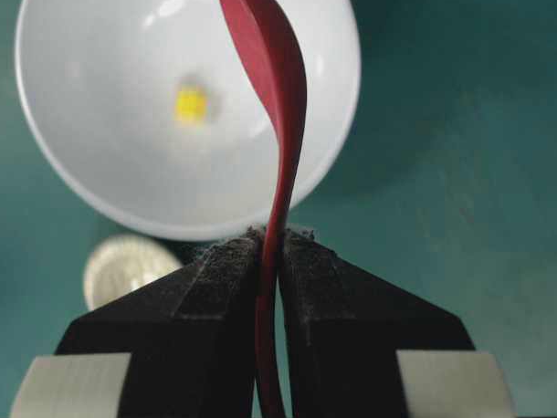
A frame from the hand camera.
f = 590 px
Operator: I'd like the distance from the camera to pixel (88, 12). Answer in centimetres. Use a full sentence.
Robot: In camera coordinates, pixel (88, 12) has a depth of 27.3cm.
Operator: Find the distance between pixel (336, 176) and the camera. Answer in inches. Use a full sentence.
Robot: Along the camera's viewing axis, pixel (336, 176) is 12.6in out.
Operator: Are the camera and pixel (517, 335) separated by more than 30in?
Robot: No
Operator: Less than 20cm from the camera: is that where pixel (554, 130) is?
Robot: No
